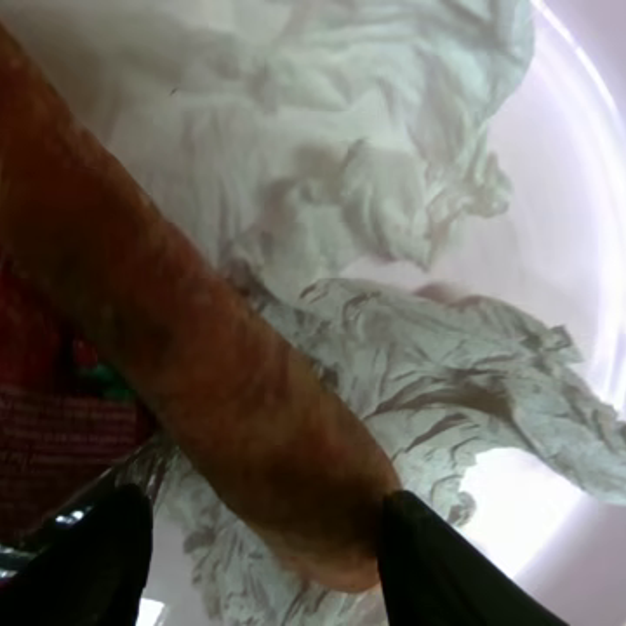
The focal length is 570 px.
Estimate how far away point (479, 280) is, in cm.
11.7
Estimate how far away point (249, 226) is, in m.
0.104
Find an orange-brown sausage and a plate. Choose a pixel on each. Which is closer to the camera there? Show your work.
Orange-brown sausage: at (289, 458), depth ≈ 8.7 cm
Plate: at (625, 249), depth ≈ 11.9 cm
Depths: 8.7 < 11.9
Closer to the camera: orange-brown sausage
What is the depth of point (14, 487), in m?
0.086
